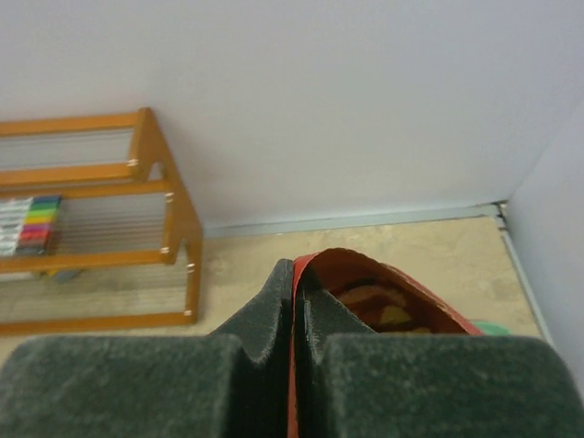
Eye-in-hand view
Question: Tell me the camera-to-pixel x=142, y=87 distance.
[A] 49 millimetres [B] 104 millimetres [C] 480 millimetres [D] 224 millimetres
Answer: [C]

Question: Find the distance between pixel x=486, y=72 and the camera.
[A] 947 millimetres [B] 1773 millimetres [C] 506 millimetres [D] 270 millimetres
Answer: [C]

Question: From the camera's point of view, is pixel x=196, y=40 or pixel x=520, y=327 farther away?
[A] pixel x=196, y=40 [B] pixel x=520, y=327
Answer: [B]

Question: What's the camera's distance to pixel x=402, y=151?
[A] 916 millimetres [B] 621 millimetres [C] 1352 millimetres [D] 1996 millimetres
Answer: [B]

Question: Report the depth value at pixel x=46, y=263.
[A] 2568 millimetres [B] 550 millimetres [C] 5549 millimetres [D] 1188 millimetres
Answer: [B]

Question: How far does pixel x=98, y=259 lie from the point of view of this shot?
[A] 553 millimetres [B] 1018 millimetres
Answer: [A]

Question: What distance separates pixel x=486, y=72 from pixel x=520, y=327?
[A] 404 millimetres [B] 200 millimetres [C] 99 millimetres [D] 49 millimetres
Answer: [A]

